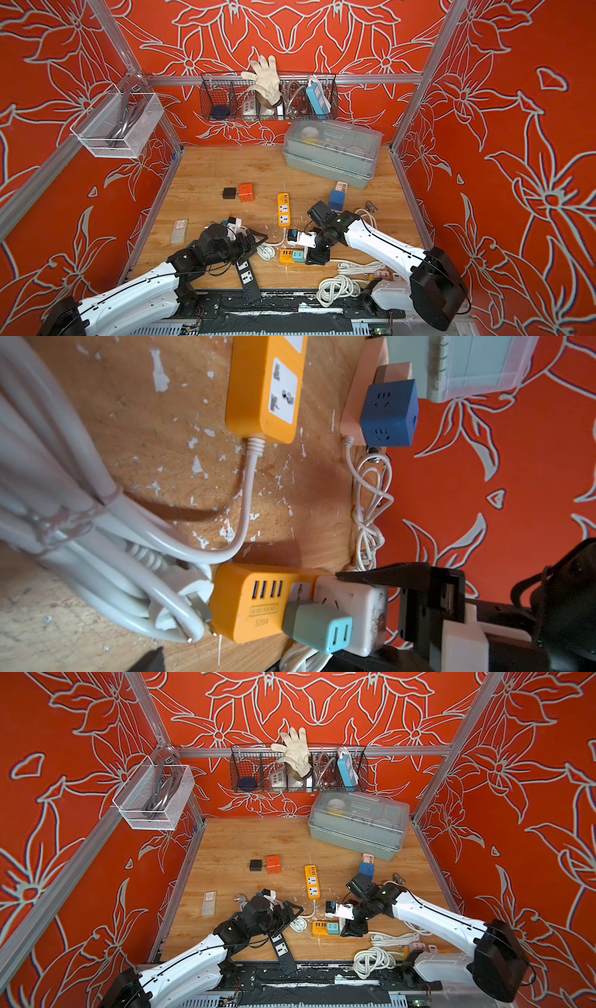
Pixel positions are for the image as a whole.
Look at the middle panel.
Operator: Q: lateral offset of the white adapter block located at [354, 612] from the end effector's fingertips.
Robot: 66 millimetres right
